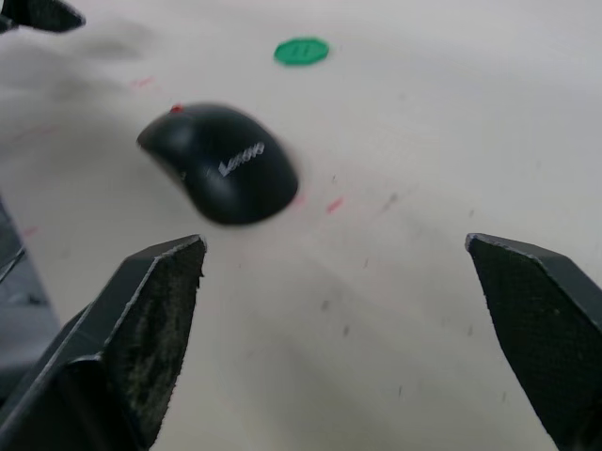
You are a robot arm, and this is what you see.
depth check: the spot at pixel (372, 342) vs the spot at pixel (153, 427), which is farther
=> spot at pixel (372, 342)
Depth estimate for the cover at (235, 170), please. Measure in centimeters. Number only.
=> 18.8
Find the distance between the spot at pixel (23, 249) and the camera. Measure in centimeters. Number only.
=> 21.1
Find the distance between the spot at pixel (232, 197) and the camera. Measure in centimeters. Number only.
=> 18.5
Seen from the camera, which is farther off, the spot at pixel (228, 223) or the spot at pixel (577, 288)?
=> spot at pixel (228, 223)
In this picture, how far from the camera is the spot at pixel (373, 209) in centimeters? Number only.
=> 18.5
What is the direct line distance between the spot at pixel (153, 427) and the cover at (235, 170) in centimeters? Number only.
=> 13.7
